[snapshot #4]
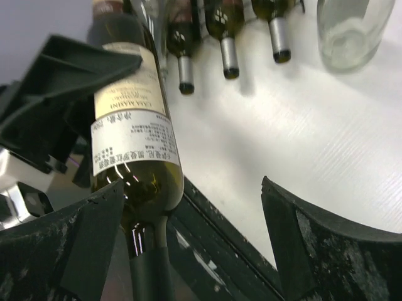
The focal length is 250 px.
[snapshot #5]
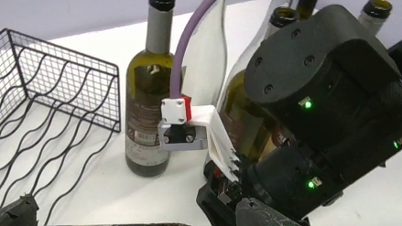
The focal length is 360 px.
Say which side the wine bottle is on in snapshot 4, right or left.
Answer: Left.
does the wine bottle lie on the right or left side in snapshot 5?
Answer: Right.
